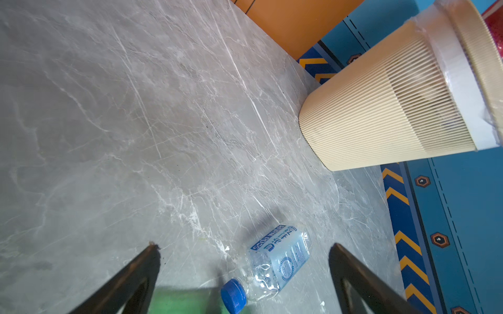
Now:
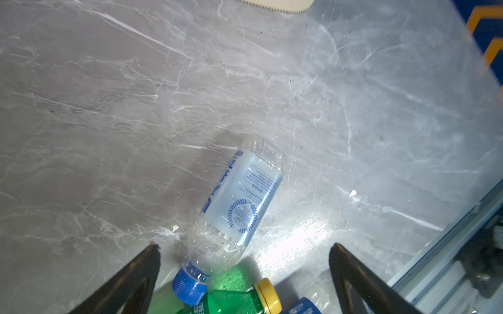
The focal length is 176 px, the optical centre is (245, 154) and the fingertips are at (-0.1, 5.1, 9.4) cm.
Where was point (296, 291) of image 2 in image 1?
out of view
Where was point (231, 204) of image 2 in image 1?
[284, 256]
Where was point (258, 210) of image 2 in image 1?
[294, 271]
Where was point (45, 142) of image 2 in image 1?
[195, 139]
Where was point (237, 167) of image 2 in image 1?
[291, 236]
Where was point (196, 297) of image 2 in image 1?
[238, 309]
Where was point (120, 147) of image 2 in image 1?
[226, 173]
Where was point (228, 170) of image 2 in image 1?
[286, 234]
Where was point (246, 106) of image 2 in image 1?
[291, 200]
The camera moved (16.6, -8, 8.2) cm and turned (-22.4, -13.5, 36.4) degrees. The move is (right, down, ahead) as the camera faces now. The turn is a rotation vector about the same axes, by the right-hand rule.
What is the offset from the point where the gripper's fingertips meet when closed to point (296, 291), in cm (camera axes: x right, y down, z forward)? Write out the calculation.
In image 1: out of view, so can't triangulate
Depth by eye ≈ 21.9 cm
Right of the camera ≈ 6.4 cm
Down from the camera ≈ 16.0 cm
From the fingertips = (right, down, depth) − fingertips = (6.4, 16.0, 21.9) − (-0.1, 5.1, 9.4) = (6.5, 10.9, 12.5) cm
Would the fingertips close on that exact spot? no
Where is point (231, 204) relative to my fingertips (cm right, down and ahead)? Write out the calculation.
In image 1: (284, 256)
Lens distortion: small
With the camera's turn undone = (284, 256) rotated by (22.4, 13.5, -36.4) degrees = (356, 134)
Disparity in x = 356 − 231 = 125 px
Pixels from centre = 356 − 245 = 111 px
Depth = (focal length × move right − pixels from centre × move ahead) ÷ disparity = (176 × 16.6 − 111 × 8.2) ÷ 125 = (2921.6 − 910.2) ÷ 125 = 2011.4 ÷ 125 = 16.1 cm
Right of the camera ≈ -1.3 cm
Down from the camera ≈ 4.3 cm
From the fingertips = (right, down, depth) − fingertips = (-1.3, 4.3, 16.1) − (-0.1, 5.1, 9.4) = (-1.2, -0.8, 6.7) cm
Would the fingertips close on that exact spot? no
